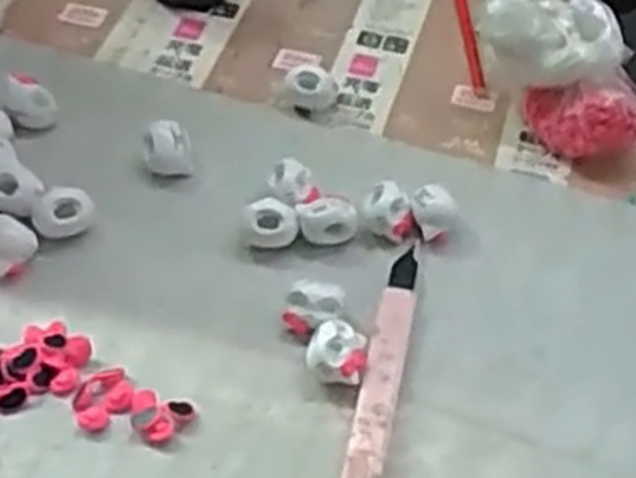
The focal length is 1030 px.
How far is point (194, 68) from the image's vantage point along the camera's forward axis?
0.561m

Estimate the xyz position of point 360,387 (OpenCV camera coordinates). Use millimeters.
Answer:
(18, 60, 414)

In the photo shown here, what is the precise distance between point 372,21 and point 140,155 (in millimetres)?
164

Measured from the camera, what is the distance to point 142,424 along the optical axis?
0.409 m

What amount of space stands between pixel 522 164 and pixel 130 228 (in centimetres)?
19.1

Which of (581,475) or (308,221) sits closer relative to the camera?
(581,475)

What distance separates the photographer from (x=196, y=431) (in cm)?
40.9

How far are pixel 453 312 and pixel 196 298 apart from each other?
0.111 m

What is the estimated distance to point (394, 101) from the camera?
544 millimetres

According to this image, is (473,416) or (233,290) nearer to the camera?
(473,416)

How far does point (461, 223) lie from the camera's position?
1.550ft

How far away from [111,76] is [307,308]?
0.195 m

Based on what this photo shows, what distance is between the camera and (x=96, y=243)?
474 mm

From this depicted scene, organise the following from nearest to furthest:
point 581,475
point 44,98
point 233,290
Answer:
point 581,475
point 233,290
point 44,98

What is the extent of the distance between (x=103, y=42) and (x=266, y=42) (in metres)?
0.086

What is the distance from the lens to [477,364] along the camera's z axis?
1.415 feet

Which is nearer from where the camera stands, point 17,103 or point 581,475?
point 581,475

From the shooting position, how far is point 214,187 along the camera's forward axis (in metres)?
0.499

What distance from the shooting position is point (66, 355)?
42.7cm

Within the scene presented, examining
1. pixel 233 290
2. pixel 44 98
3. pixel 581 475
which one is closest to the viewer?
pixel 581 475

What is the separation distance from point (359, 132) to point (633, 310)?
168 mm

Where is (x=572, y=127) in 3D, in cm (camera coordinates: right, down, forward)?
(12.5, -5.5, 49.6)

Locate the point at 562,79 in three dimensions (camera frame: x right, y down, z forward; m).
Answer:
(0.120, -0.078, 0.495)
